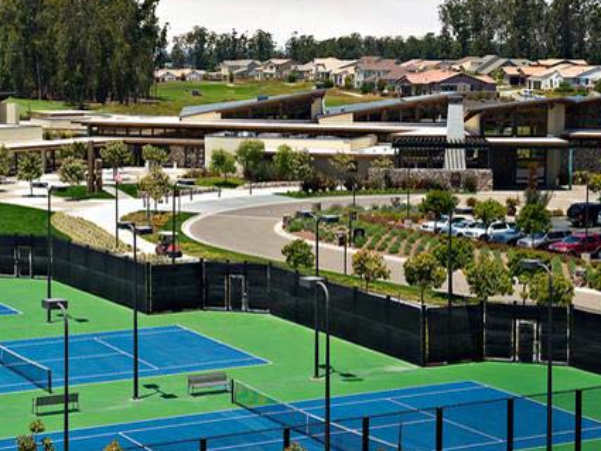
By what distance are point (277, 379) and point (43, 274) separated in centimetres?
2217

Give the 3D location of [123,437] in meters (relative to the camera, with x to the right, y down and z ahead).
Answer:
(-4.69, 5.63, 36.55)

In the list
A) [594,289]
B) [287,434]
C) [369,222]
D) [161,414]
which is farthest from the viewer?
[369,222]

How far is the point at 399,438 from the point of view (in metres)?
32.3

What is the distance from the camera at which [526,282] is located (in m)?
50.3

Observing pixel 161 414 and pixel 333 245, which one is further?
pixel 333 245

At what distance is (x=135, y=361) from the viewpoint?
1610 inches

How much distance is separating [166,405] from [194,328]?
11.9 metres

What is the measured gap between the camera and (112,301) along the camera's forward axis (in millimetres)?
56836

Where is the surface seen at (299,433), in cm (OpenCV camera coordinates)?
(-3, 508, 3387)

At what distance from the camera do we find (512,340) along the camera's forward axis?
45.5 metres

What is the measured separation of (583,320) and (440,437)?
13.2 metres

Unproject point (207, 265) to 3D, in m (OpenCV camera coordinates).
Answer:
(-3.72, 1.58, 55.20)

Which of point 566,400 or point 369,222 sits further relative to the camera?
point 369,222

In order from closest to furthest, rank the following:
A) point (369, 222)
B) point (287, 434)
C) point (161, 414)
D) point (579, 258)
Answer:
point (287, 434)
point (161, 414)
point (579, 258)
point (369, 222)

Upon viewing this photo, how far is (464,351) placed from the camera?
45706 mm

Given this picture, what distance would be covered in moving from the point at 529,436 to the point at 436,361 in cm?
947

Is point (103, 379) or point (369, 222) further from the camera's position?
point (369, 222)

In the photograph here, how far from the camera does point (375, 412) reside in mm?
39633

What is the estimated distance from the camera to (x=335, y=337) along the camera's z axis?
163 feet

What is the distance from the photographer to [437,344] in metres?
45.5

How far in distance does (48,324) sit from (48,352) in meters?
5.15

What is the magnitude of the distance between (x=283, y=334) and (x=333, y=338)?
2.05 metres
